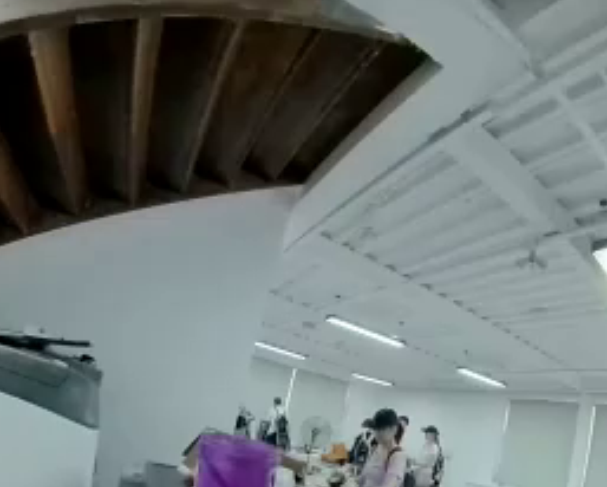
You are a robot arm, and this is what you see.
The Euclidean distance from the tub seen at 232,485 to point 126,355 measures 142 centimetres.
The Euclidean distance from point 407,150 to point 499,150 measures 51 centimetres.
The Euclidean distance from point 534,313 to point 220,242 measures 308 centimetres.
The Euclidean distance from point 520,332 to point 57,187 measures 436 centimetres.
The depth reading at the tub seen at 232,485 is 53 centimetres.
